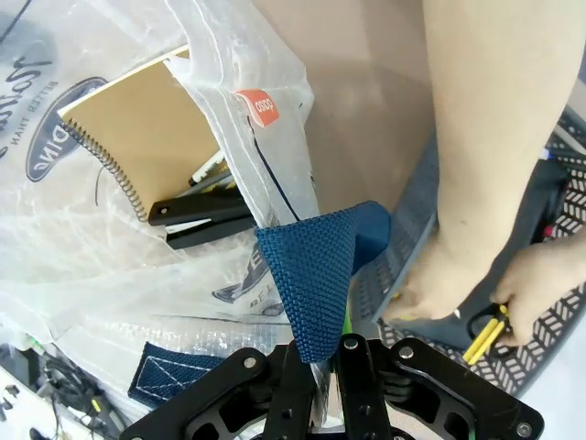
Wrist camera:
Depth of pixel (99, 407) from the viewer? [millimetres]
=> 495 millimetres
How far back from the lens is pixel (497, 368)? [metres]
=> 0.338 metres
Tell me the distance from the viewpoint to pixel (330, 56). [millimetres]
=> 324 millimetres
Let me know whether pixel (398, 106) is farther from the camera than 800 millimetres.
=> no
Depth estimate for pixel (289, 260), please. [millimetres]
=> 91 millimetres
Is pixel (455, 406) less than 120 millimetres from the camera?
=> yes
